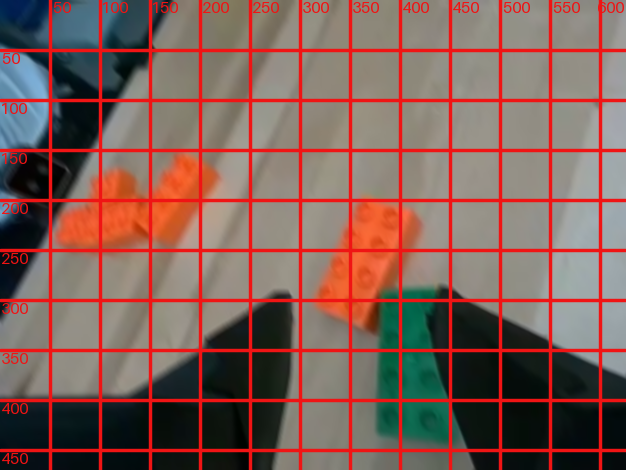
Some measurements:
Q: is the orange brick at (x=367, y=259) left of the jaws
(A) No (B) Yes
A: (A) No
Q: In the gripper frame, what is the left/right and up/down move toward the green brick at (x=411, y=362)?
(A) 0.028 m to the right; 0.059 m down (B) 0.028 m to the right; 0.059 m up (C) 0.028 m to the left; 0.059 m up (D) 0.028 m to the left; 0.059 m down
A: (A) 0.028 m to the right; 0.059 m down
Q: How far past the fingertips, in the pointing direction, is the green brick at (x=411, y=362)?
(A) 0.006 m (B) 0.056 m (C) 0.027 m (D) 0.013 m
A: (B) 0.056 m
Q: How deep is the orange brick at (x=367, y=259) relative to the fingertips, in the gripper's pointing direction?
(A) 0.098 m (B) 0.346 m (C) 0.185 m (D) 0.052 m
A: (A) 0.098 m
